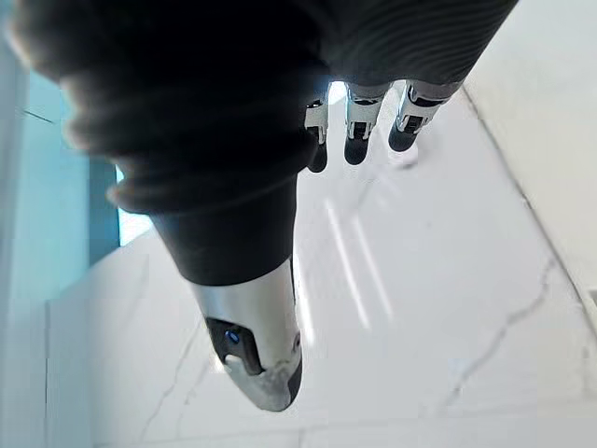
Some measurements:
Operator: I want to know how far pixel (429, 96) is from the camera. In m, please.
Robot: ~0.12 meters.
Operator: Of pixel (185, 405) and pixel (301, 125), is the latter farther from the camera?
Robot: No.
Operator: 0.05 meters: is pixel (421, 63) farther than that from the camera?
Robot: Yes.
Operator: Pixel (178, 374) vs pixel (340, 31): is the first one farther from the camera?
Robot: Yes.
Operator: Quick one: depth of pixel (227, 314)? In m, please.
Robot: ~0.07 meters.
